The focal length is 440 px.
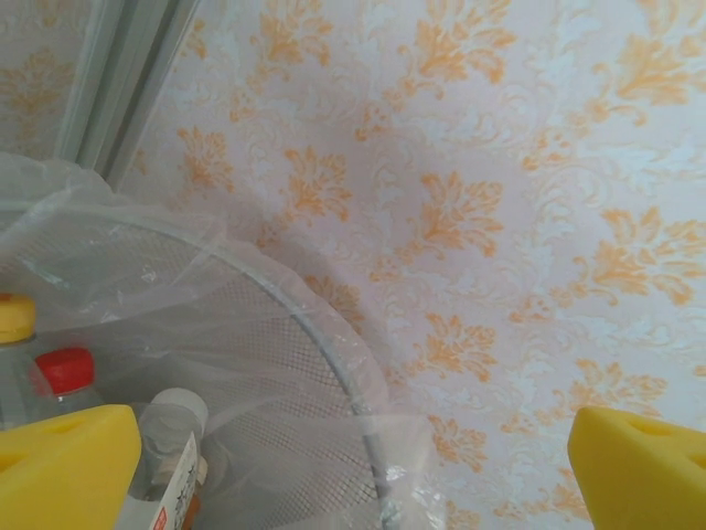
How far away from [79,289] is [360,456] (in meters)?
0.160

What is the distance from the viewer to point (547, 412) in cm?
28.2

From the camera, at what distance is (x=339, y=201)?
0.928 ft

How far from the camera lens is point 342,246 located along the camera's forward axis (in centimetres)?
29.8

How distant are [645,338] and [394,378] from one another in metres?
0.167

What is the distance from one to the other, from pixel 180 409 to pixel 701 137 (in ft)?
1.022

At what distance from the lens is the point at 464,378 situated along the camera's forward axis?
11.82 inches

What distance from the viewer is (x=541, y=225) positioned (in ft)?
0.755

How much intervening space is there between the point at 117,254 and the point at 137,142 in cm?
17.5

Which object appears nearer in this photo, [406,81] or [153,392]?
[406,81]

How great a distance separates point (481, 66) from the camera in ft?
0.685

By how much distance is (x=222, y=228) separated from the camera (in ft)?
0.718

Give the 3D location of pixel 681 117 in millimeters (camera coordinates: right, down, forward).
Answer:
(142, -63, 183)

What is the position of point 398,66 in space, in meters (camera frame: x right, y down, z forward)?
(0.027, -0.105, 0.227)

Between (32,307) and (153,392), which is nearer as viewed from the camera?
(32,307)

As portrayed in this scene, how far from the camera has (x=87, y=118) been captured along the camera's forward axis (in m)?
0.306

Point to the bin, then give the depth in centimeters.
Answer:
[331, 331], 22.8 centimeters

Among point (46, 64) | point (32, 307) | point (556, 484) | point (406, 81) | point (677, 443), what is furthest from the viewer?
point (556, 484)
